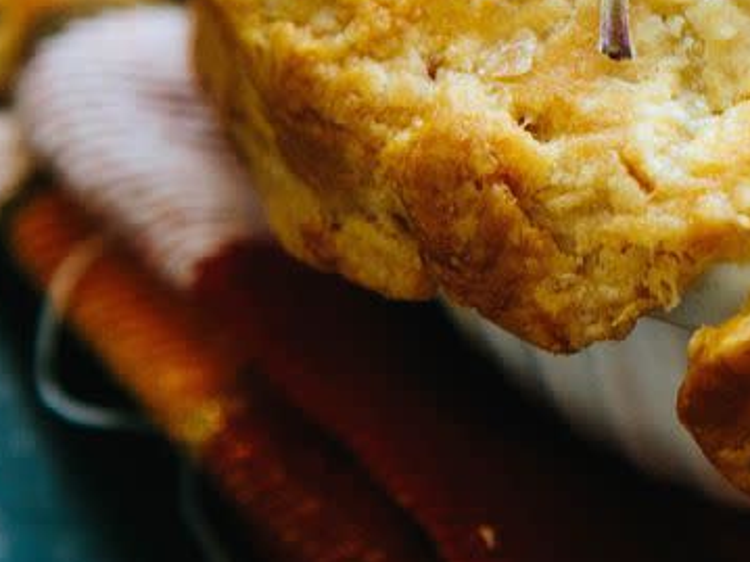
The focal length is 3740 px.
sensor-to-white ceramic ramekin near (629,383) distance:
29.2 cm.
camera range to the spot at (69,343):
32.8 cm.
more distant: the spot at (90,402) or the spot at (615,109):
The spot at (90,402).
range to the spot at (44,65):
33.4 cm.
range the spot at (615,109) to the white ceramic ramekin near (629,383):
2.7 cm.
spatial distance the spot at (90,402) to the spot at (44,65):
3.1 cm.
